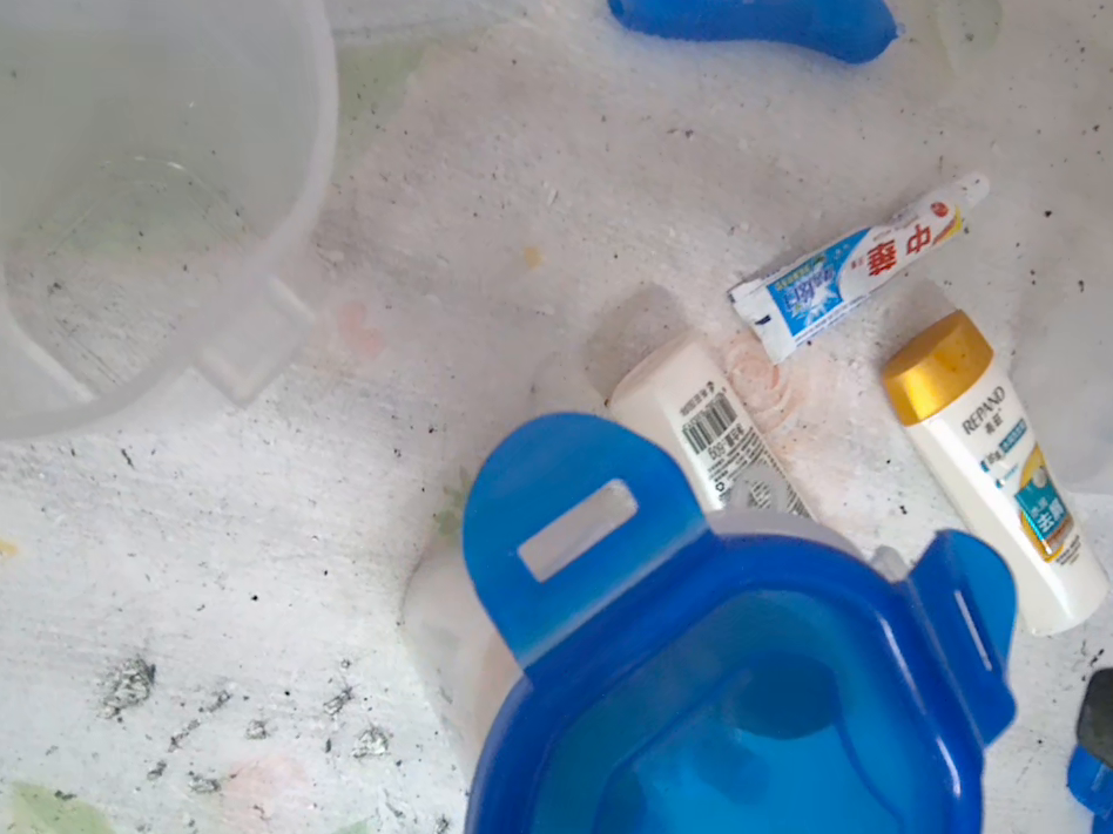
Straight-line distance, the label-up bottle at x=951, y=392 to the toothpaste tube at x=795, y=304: 6.4 centimetres.
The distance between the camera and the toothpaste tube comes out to 26.6 centimetres.
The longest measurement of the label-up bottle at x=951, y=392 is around 11.9 centimetres.
